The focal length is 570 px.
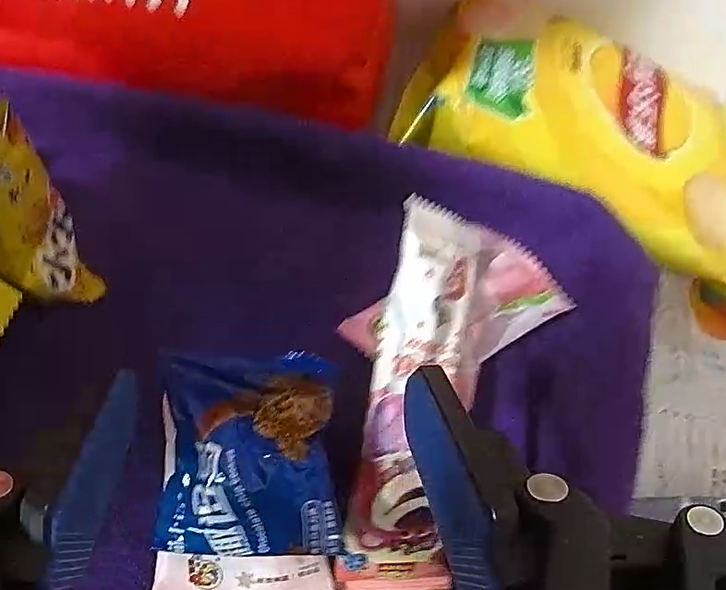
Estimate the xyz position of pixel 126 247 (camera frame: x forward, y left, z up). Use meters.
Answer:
(0.205, 0.090, 0.017)

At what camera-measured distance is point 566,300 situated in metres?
0.20

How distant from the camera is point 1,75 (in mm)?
202

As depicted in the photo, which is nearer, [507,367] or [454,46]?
[507,367]

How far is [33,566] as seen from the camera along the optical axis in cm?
6.2

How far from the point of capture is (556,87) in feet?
0.73

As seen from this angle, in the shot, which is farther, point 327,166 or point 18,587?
point 327,166

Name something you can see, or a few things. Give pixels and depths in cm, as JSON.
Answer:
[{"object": "yellow chip bag", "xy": [582, 127], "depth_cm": 22.1}, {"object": "pink-and-white bar packet", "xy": [424, 319], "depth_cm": 16.2}, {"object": "blue cookie packet", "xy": [250, 459], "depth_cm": 14.5}]

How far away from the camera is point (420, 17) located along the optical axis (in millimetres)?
275

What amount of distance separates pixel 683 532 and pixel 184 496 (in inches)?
4.80

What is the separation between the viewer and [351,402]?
189mm

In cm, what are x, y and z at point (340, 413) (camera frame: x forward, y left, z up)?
(18.7, 0.7, -3.9)

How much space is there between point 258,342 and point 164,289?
1.60 inches

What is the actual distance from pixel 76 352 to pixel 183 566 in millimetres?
86

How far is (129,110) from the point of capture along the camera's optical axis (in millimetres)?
208

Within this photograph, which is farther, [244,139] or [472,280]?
[244,139]

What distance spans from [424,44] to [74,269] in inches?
8.30

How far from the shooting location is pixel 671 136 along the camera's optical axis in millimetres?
231
